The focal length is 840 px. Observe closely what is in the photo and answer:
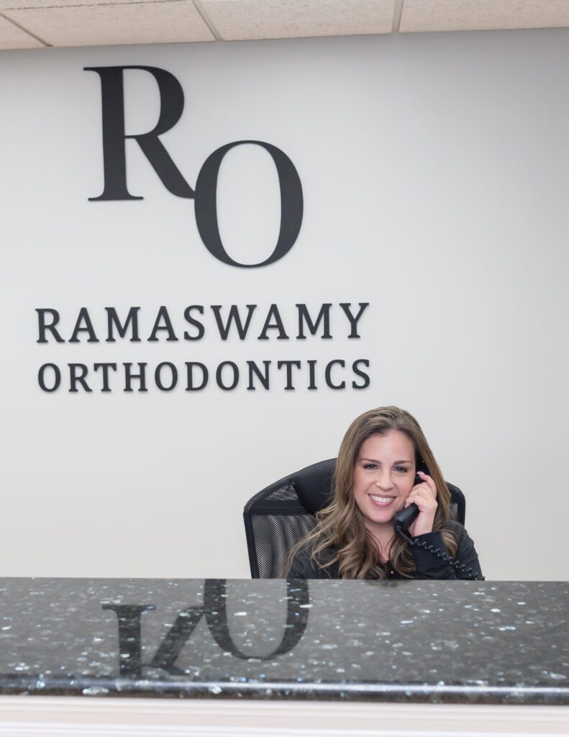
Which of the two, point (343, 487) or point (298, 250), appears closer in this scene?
point (343, 487)

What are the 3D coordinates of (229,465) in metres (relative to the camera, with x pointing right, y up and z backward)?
(-0.25, -0.43, -3.78)

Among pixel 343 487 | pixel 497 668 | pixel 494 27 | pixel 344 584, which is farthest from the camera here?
pixel 494 27

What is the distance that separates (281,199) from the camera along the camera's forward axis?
3684 millimetres

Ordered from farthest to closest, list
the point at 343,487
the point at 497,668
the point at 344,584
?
the point at 343,487 > the point at 344,584 > the point at 497,668

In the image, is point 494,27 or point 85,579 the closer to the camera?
point 85,579

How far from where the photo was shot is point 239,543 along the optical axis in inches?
149

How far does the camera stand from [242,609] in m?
1.07

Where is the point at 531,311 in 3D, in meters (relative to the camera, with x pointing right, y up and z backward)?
(1.06, 0.25, -3.64)

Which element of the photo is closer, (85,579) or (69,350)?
(85,579)

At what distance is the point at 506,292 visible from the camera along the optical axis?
3643 mm

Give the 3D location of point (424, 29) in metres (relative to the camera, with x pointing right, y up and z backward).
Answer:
(0.58, 1.41, -3.51)

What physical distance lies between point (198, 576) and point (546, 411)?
1.68 metres

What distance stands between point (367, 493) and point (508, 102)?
2.11 metres

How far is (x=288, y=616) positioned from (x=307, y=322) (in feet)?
8.88

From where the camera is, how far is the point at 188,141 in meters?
3.70

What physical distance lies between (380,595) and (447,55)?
3.00 meters

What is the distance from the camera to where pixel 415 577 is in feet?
7.15

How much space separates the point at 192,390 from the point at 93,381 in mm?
453

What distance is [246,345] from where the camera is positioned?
12.3 feet

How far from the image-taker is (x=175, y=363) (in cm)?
377

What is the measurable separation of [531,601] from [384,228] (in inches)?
107

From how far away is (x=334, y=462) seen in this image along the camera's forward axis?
2.46m
